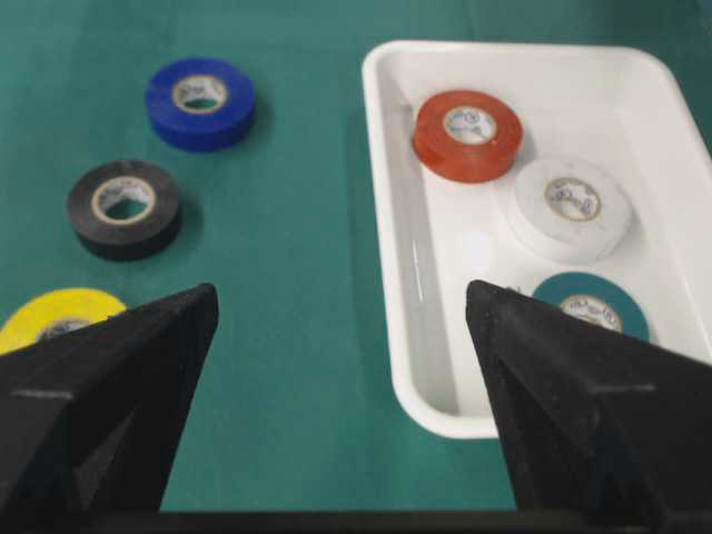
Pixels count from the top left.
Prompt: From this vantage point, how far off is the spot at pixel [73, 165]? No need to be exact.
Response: 46 centimeters

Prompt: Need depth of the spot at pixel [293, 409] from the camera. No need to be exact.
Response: 38 centimeters

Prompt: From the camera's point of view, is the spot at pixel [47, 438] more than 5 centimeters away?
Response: yes

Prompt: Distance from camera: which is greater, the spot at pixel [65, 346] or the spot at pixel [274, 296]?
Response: the spot at pixel [274, 296]

